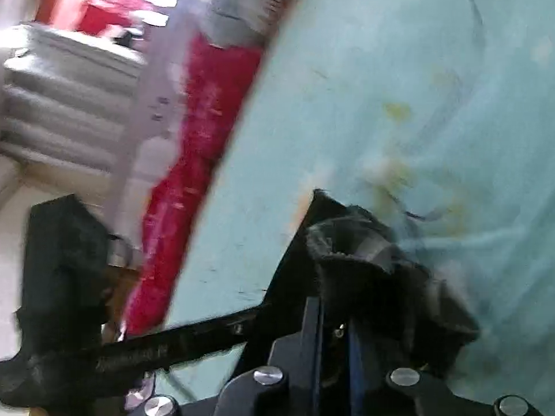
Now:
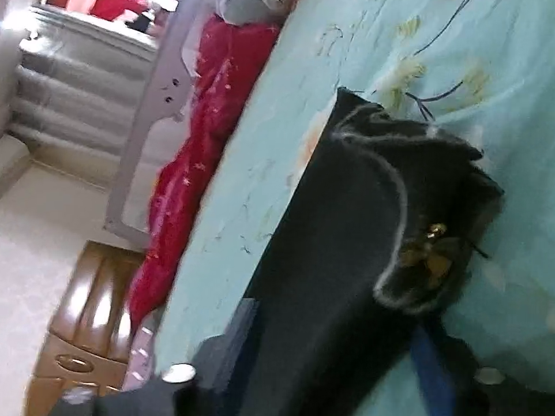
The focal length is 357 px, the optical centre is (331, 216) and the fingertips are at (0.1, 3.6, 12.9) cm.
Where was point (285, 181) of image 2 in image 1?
[277, 236]
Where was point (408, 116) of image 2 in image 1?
[392, 222]
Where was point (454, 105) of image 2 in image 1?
[436, 230]
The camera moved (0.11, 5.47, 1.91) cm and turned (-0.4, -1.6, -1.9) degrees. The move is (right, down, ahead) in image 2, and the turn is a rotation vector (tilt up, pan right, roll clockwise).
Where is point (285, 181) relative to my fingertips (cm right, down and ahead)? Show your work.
In image 1: (277, 236)
Lens distortion: small
With the camera's turn undone = (277, 236) rotated by (0.4, 1.6, 1.9) degrees = (287, 232)
Shift in y = 232 - 181 = 51 px
Pixels from centre = 232 - 216 = 16 px
Depth = (focal length * move down - pixels from centre * move ahead) / shift = (357 * 5.47 - 16 * 1.91) / 51 = (1952.79 - 30.56) / 51 = 1922.23 / 51 = 37.7 cm
Right of the camera ~ -5.0 cm
Down from the camera ~ -3.7 cm
Offset = (right, down, depth) - fingertips = (-5.0, -3.7, 37.7) - (0.1, 3.6, 12.9) = (-5.1, -7.3, 24.8) cm
Is that point where the fingertips would close? no
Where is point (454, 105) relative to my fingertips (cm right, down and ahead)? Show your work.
In image 1: (436, 230)
Lens distortion: too large to triangulate
Depth by eye ~ 13.8 cm
Right of the camera ~ 5.1 cm
Down from the camera ~ -4.6 cm
Offset = (right, down, depth) - fingertips = (5.1, -4.6, 13.8) - (0.1, 3.6, 12.9) = (5.0, -8.2, 0.9) cm
Is that point where the fingertips would close? no
